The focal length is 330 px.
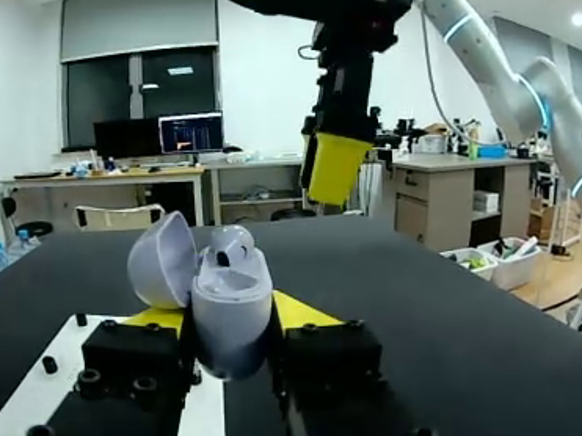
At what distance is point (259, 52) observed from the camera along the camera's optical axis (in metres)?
2.736

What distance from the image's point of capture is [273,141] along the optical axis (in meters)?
2.901

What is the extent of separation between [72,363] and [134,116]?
9.858ft

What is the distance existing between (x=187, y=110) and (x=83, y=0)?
1.630m

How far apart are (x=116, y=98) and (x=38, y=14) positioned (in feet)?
4.375

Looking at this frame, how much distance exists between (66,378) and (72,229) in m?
2.945

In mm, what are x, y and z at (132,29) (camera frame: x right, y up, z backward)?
(-1432, 1748, -2442)

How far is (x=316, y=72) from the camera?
113.48 inches

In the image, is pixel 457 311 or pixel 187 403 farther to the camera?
pixel 457 311

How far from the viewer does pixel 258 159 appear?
7.872 ft

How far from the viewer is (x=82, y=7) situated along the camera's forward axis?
225.2 centimetres

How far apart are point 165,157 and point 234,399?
2519 millimetres

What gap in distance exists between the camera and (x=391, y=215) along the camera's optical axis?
2.097 meters

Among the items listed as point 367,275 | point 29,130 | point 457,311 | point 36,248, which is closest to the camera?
point 457,311

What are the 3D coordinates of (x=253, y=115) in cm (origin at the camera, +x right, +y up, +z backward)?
(-32.4, 91.2, -282.8)

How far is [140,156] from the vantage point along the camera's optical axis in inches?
93.42

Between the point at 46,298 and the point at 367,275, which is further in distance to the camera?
the point at 367,275

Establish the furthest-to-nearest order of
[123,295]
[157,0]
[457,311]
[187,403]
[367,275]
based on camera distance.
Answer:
[157,0] → [367,275] → [123,295] → [457,311] → [187,403]

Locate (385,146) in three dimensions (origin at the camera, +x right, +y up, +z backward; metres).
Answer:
(0.610, 0.433, -2.016)

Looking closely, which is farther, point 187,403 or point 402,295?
point 402,295

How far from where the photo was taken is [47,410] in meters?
0.155

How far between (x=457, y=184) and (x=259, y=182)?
5.329ft

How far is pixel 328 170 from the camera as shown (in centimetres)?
17.3
